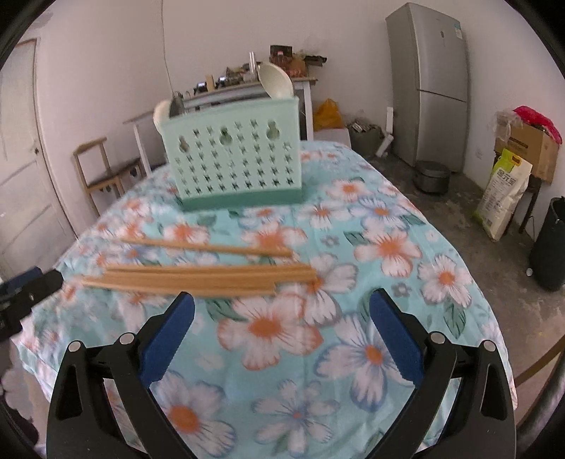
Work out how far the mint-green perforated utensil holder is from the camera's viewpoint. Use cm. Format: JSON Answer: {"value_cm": 26.2}
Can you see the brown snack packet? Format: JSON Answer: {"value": false}
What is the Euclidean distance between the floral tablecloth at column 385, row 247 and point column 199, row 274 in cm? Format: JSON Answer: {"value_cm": 17.9}
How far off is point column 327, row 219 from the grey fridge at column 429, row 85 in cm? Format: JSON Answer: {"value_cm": 191.6}
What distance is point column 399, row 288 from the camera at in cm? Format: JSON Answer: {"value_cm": 15.4}
